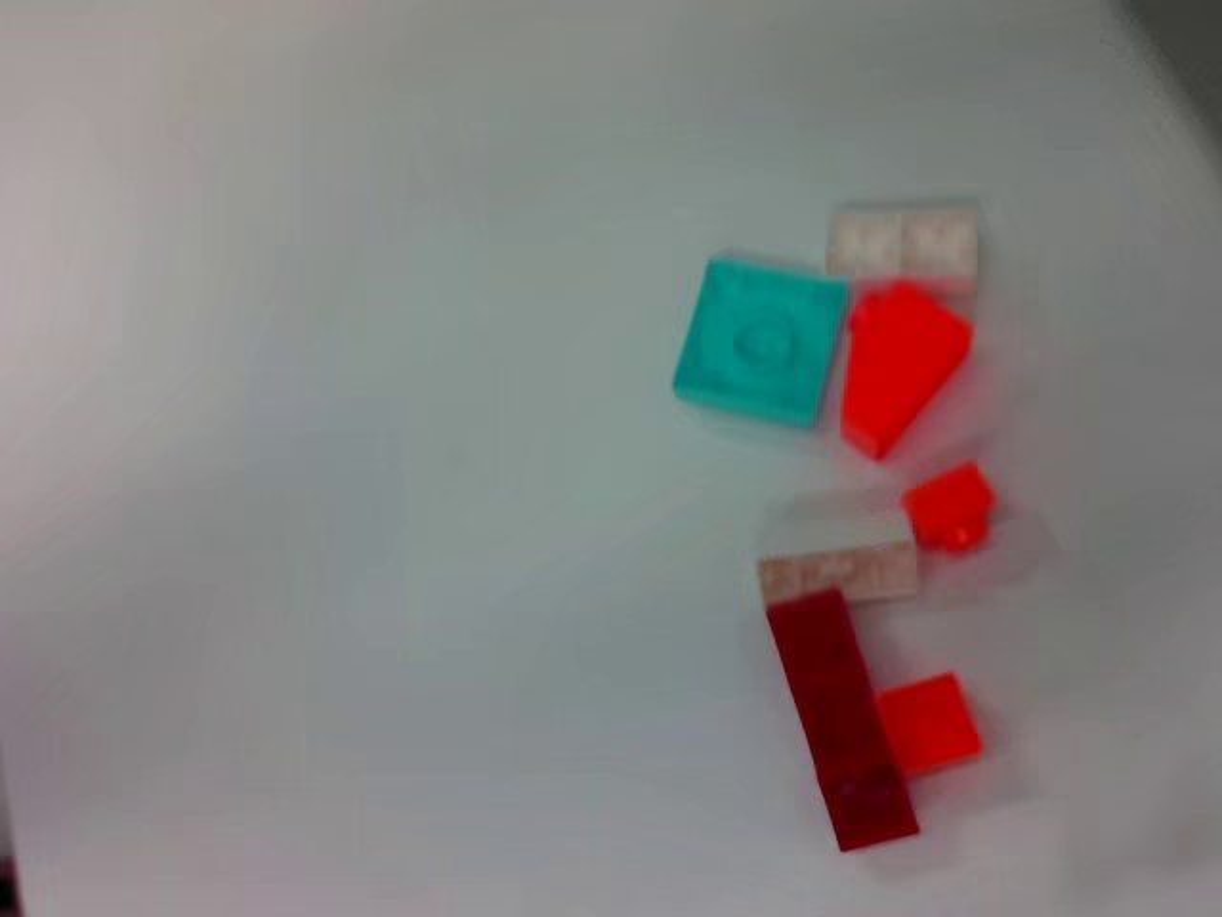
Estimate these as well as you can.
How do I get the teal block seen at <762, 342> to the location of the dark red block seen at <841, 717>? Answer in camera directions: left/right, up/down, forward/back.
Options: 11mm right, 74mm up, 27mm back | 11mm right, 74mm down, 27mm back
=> 11mm right, 74mm down, 27mm back
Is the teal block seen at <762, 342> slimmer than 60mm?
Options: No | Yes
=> Yes
